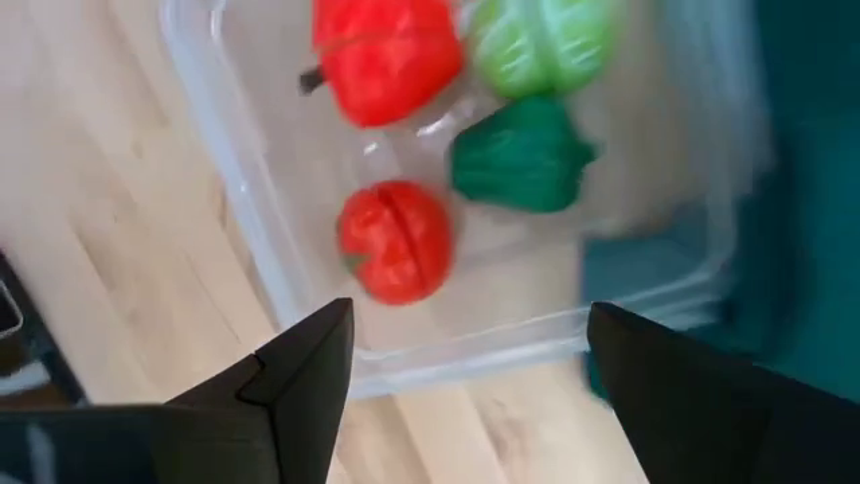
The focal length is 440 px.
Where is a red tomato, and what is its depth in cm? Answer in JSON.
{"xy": [395, 241], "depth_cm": 16.9}
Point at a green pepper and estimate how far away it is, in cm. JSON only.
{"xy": [520, 155], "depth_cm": 16.0}
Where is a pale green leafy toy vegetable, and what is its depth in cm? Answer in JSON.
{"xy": [539, 39], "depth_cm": 15.0}
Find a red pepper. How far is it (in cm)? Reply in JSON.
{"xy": [386, 45], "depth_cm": 15.3}
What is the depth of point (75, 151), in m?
0.244
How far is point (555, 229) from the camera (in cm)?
20.9
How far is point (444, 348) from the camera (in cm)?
23.4
